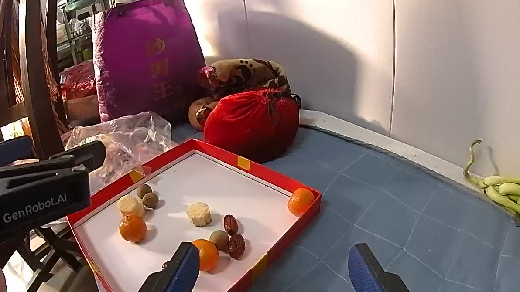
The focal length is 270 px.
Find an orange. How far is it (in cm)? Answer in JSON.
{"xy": [302, 196], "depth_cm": 32.3}
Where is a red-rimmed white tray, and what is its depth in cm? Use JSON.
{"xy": [196, 171], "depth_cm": 42.2}
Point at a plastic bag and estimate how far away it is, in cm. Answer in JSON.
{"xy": [133, 139], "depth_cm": 43.3}
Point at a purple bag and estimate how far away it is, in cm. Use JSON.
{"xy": [147, 52], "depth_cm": 47.1}
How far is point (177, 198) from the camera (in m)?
0.37
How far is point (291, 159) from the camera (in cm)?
44.4
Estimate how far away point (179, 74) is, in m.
0.55
